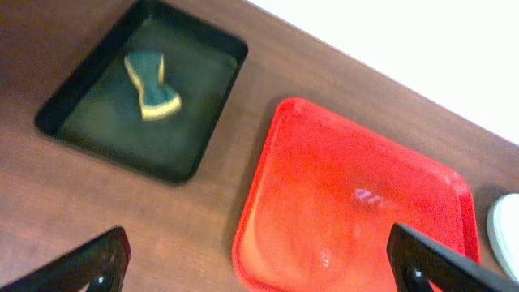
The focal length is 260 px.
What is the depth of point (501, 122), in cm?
60.8
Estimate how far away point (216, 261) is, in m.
0.326
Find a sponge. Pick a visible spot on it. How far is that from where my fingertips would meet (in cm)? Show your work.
Where the fingertips would meet: pixel (257, 239), depth ~ 9.5 cm
Sponge: pixel (159, 98), depth ~ 35.8 cm
Forward = object depth - fingertip depth = 35.8 - 9.5 = 26.3 cm
Right of the fingertips ~ -13.7 cm
Down from the fingertips ~ -9.9 cm
Total distance = sqrt(forward**2 + right**2 + down**2) = sqrt(26.3**2 + (-13.7)**2 + (-9.9)**2) = 31.3 cm
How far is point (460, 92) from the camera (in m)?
0.577
